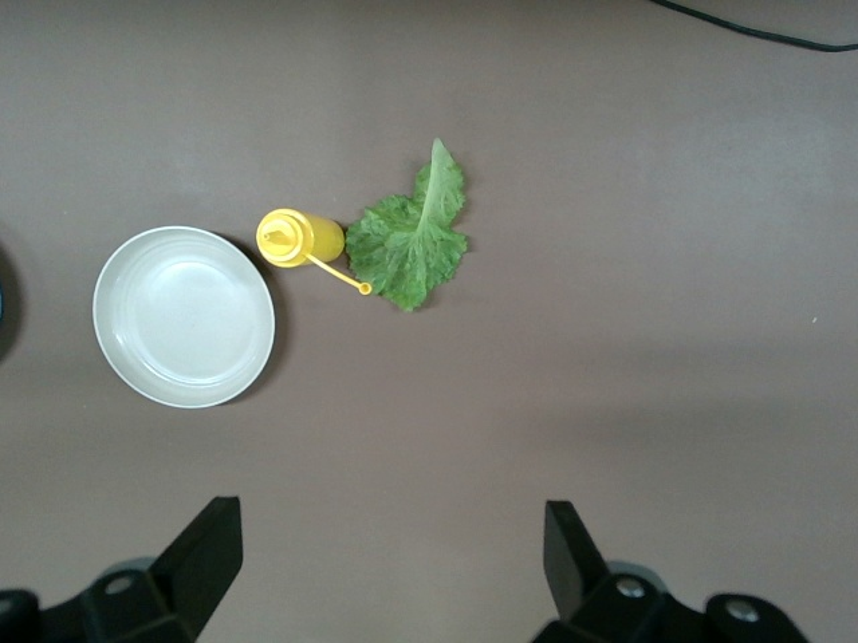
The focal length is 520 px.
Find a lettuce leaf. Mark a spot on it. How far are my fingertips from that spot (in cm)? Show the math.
Where the fingertips would meet: pixel (398, 512), depth ≈ 16.4 cm
Lettuce leaf: pixel (404, 247), depth ≈ 54.3 cm
Ahead = object depth - fingertip depth = 54.3 - 16.4 = 37.9 cm
Right of the fingertips ≈ -1.9 cm
Down from the fingertips ≈ -14.0 cm
Straight-line distance = √(ahead² + right² + down²) = √(37.9² + (-1.9)² + (-14.0)²) = 40.4 cm
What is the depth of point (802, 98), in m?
0.526
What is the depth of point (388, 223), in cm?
54.2
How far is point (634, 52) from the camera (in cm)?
52.3
